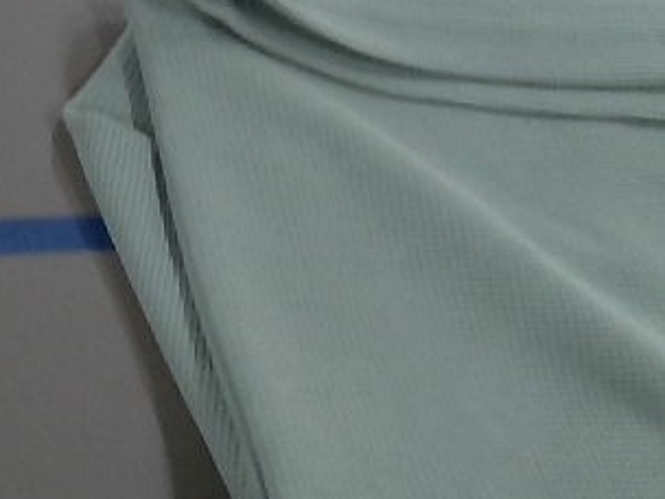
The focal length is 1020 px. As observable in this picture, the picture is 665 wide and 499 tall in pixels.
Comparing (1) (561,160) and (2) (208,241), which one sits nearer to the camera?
(2) (208,241)

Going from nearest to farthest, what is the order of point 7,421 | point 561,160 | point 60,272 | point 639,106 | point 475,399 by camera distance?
1. point 7,421
2. point 60,272
3. point 475,399
4. point 561,160
5. point 639,106

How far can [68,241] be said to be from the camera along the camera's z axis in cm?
24.6

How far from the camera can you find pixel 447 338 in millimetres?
272

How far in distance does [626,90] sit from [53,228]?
18.9 cm

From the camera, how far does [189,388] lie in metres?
0.241

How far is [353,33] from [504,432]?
0.398 ft

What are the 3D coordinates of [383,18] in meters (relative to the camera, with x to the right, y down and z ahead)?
(0.015, -0.070, 0.311)

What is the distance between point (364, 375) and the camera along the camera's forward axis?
259 mm

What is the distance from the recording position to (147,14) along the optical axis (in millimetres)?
282

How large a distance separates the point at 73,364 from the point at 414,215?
0.103 m

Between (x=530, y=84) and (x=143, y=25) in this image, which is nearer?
(x=143, y=25)

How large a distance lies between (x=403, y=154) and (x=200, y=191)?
6.0 centimetres

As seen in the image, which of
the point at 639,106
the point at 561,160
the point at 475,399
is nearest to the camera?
the point at 475,399

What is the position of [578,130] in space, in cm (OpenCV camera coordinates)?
(7.4, -3.6, 32.0)

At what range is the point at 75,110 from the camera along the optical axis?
0.862ft

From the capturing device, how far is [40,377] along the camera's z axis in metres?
0.229

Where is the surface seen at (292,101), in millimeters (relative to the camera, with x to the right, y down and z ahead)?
(-11, -42, 288)

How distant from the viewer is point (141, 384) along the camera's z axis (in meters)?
0.238

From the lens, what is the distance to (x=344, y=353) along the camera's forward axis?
0.851 ft

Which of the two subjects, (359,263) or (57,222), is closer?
(57,222)

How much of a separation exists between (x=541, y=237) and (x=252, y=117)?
8.8cm
